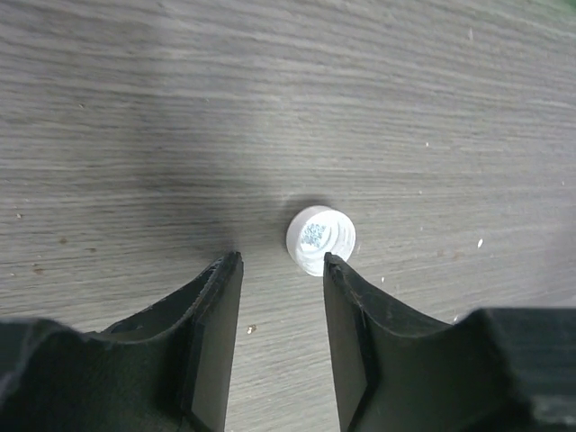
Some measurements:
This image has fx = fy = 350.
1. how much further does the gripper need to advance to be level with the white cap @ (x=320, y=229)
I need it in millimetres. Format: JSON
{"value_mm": 15}
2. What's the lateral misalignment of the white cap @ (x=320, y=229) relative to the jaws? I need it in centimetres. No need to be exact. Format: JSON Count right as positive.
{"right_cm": 2}
